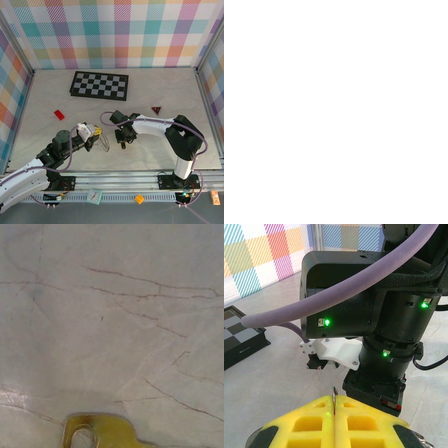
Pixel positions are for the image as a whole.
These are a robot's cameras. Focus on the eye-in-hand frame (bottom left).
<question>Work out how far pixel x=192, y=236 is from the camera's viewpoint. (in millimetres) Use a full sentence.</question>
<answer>Relative to the camera, pixel x=192, y=236 sits at a depth of 79 mm.</answer>
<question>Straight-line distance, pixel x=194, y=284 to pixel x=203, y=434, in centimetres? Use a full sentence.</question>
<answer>The vector from pixel x=194, y=284 to pixel x=203, y=434 has a length of 4 cm.</answer>
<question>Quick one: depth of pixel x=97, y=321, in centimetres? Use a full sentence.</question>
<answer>The camera sees pixel x=97, y=321 at a depth of 8 cm.</answer>
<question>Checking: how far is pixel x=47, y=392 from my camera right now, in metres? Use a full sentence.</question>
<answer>From the lens, pixel x=47, y=392 is about 0.09 m away.</answer>
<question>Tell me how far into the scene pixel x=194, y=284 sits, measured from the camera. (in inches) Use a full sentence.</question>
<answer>Pixel x=194, y=284 is at a depth of 3 in.</answer>
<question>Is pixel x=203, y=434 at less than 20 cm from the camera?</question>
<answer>Yep.</answer>
